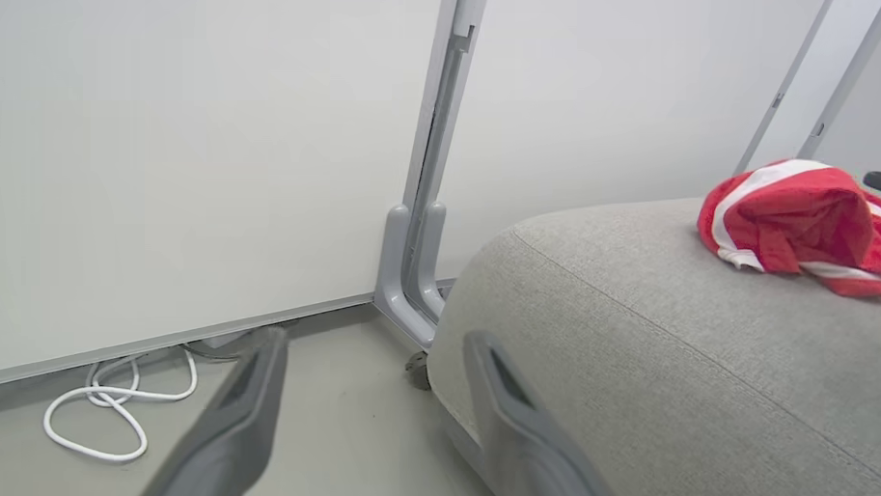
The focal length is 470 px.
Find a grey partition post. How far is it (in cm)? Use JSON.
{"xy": [406, 289], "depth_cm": 86.2}
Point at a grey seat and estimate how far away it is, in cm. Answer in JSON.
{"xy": [784, 412], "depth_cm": 30.2}
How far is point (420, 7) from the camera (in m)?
0.593
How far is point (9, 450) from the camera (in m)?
0.558
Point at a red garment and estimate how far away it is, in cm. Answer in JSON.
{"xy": [788, 221], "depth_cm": 39.5}
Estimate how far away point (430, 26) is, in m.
0.615
